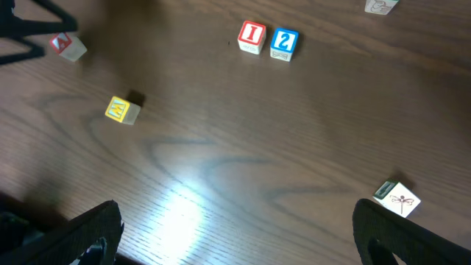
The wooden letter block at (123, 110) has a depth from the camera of thirteen inches.
